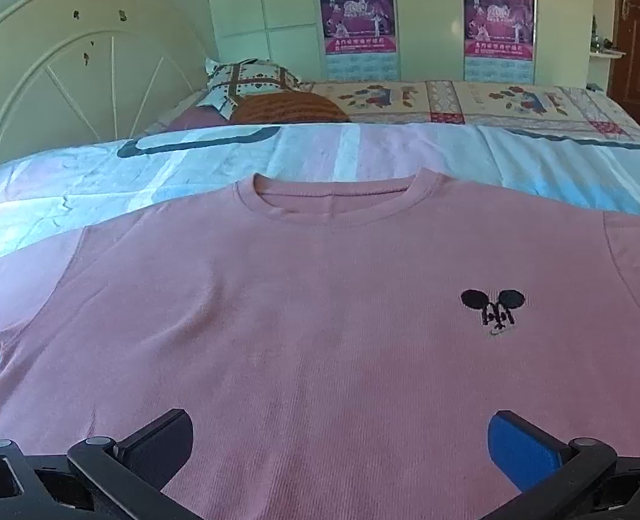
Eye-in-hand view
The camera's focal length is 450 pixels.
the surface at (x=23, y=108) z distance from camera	100 centimeters
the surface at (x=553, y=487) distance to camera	7 centimeters
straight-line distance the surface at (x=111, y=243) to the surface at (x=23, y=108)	95 centimeters
